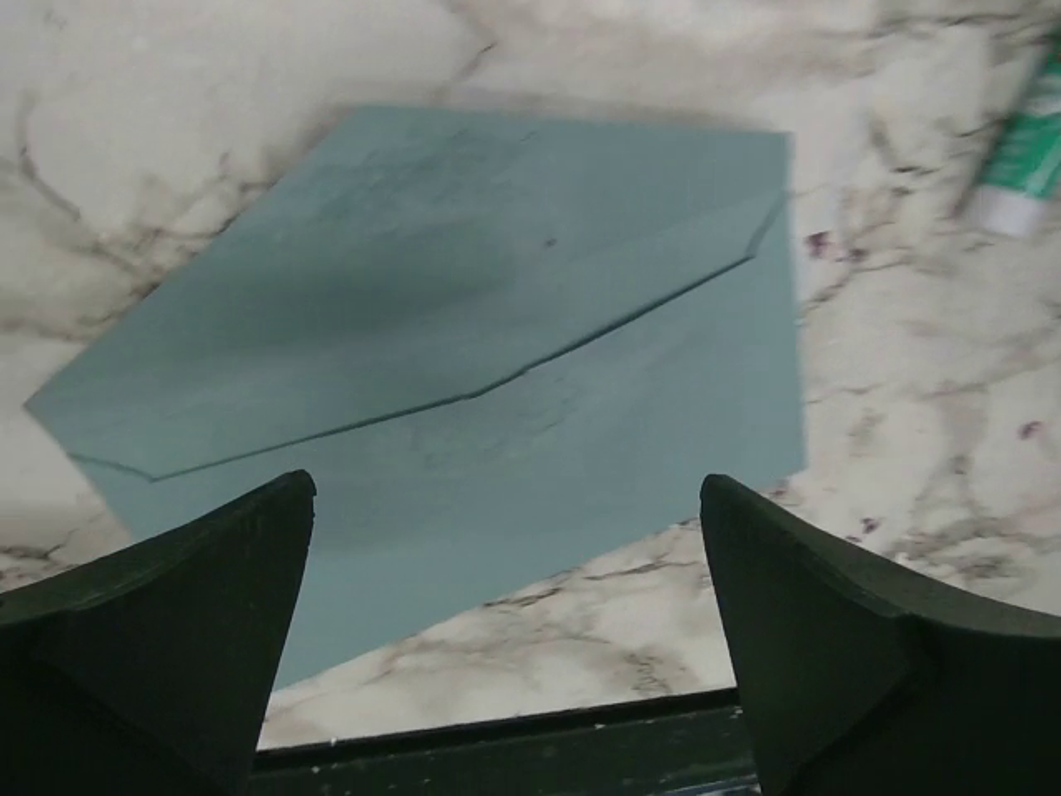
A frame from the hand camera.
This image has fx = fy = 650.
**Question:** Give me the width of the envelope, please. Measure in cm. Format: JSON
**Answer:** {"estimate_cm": 22.0}

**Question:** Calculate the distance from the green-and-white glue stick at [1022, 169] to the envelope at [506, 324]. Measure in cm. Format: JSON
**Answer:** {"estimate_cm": 16.4}

